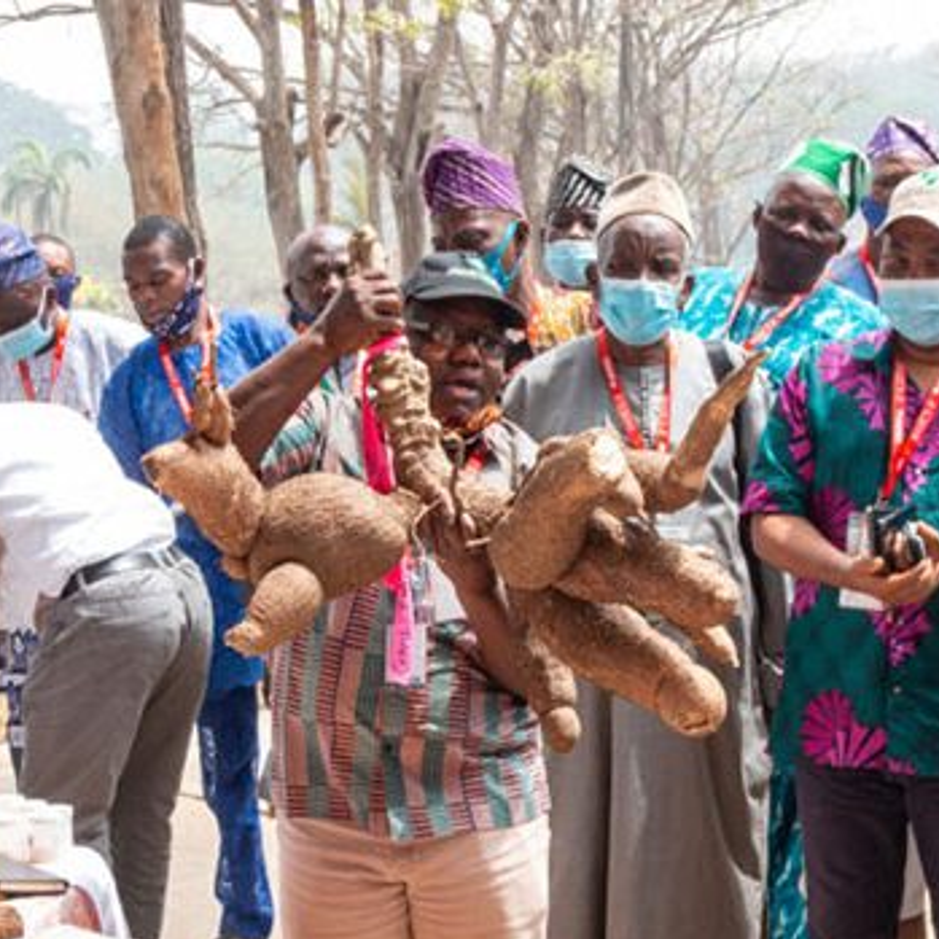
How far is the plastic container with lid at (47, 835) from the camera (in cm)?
350.7
